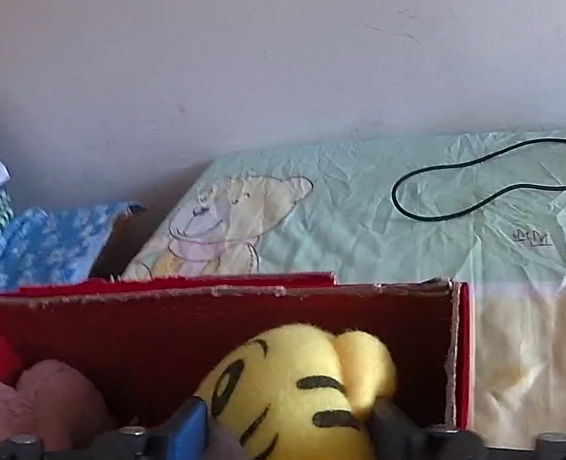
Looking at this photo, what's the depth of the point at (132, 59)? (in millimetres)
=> Roughly 611 mm.
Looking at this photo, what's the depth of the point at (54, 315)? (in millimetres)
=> Roughly 251 mm.
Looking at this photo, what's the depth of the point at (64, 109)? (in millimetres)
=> Roughly 691 mm.
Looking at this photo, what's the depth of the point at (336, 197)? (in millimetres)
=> Roughly 496 mm.
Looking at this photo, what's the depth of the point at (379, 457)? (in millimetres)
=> Roughly 106 mm.
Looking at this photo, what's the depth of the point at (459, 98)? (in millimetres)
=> Roughly 526 mm.
